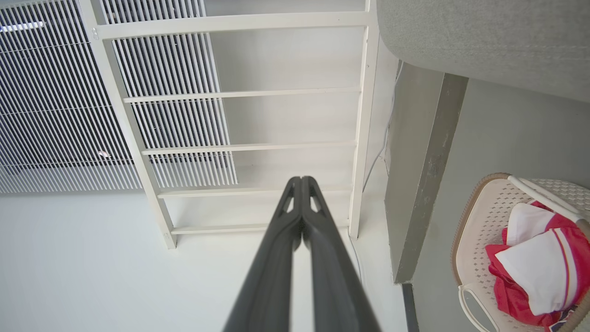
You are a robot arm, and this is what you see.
**Question:** Would you say pixel (442, 151) sits under 0.4 m away from the camera?
**Answer:** no

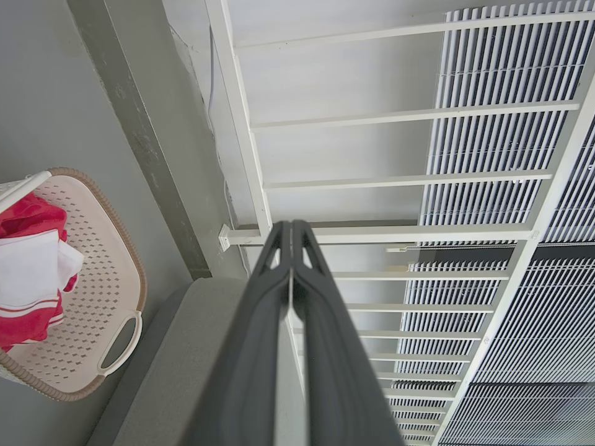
**Question:** Would you say pixel (498, 264) sits under 0.5 m away from the camera?
**Answer:** no

